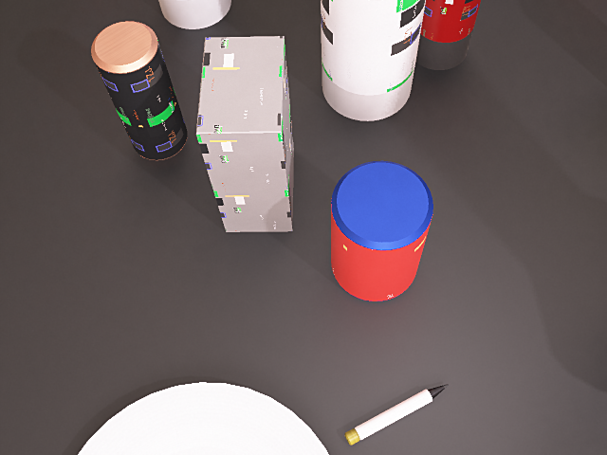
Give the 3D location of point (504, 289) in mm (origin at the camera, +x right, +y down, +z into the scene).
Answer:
(169, 52, 577)

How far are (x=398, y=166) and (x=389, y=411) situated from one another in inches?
7.39

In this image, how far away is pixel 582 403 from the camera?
0.533 m

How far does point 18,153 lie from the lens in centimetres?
65.8

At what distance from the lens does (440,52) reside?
2.172 ft

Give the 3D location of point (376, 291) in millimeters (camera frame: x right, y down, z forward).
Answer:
(58, 52, 552)

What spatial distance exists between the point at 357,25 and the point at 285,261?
0.206 metres

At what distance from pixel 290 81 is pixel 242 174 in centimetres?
19.6

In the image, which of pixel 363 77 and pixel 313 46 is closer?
pixel 363 77

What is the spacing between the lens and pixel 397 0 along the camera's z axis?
0.525 meters

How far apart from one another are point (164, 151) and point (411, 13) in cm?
25.1

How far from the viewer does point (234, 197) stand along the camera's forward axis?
21.83 inches

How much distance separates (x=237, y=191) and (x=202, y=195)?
0.307 ft

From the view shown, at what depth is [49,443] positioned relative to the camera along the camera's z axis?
0.534 m

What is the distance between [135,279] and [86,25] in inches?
12.01

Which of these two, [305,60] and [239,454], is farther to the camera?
[305,60]

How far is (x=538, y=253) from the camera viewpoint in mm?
591

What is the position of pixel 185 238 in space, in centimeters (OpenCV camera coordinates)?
(-10.5, 1.0, 61.0)

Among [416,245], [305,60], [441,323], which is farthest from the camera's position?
[305,60]

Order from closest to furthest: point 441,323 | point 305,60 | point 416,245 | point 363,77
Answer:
point 416,245 < point 441,323 < point 363,77 < point 305,60

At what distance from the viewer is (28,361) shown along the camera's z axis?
1.850 feet

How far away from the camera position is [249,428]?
1.714 feet
